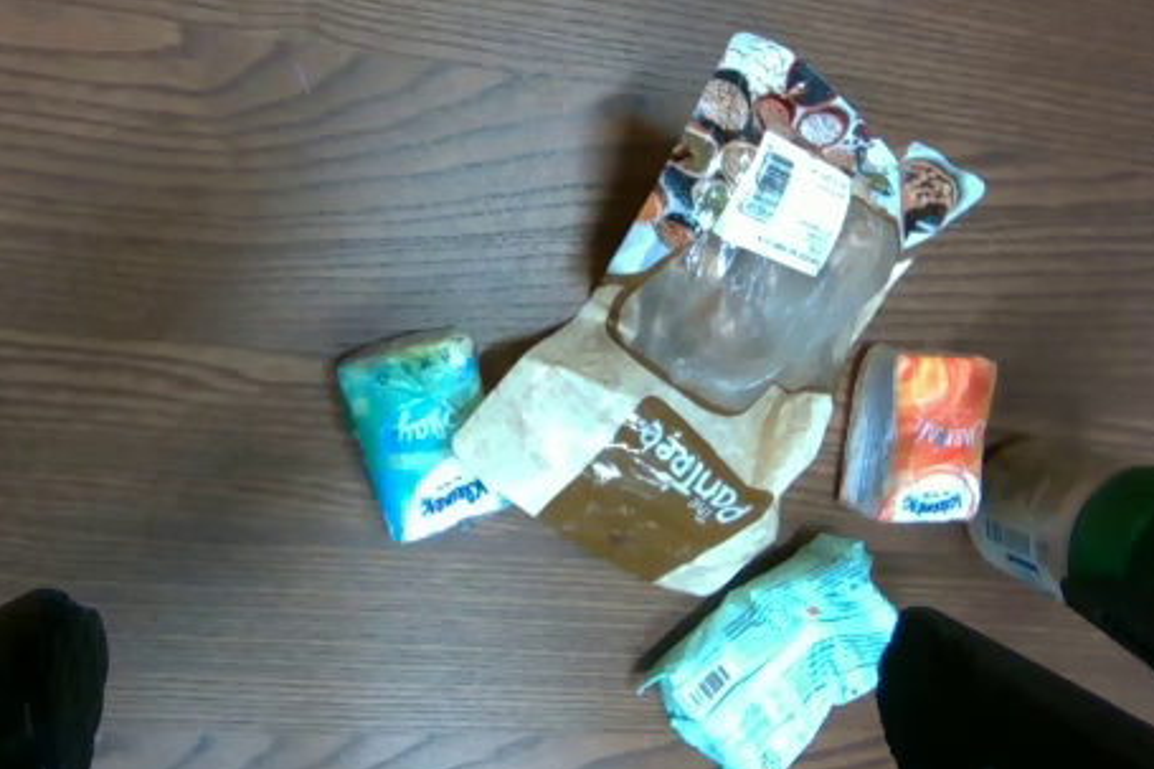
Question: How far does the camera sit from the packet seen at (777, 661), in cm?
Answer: About 35.9 centimeters from the camera.

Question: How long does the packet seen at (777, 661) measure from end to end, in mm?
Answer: Somewhere around 108 millimeters.

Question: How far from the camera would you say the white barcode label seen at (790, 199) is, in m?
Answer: That's 0.294 meters.

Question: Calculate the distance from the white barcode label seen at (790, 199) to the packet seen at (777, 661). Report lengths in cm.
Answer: 20.2 centimeters

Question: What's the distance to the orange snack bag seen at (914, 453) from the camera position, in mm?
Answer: Estimated at 352 millimeters.

